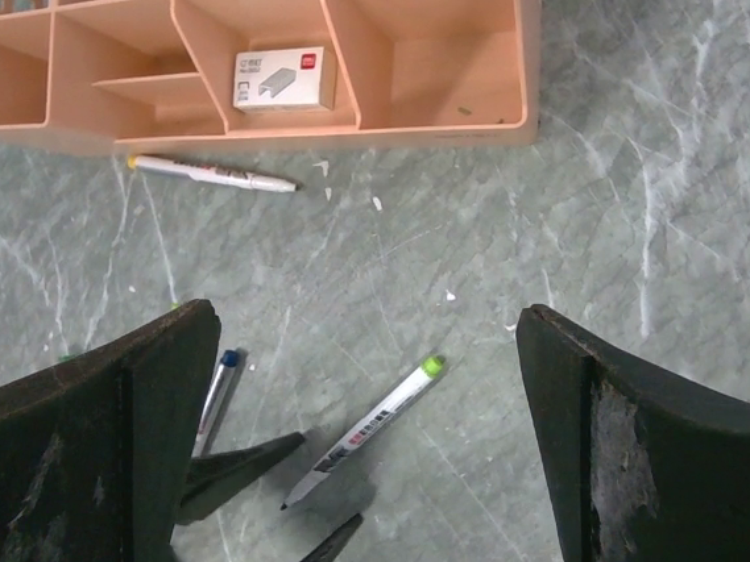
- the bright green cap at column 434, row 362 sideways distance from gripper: 30 millimetres to the right
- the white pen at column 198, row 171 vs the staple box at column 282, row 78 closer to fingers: the staple box
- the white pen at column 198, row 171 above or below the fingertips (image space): above
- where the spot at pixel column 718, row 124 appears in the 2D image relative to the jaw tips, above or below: above
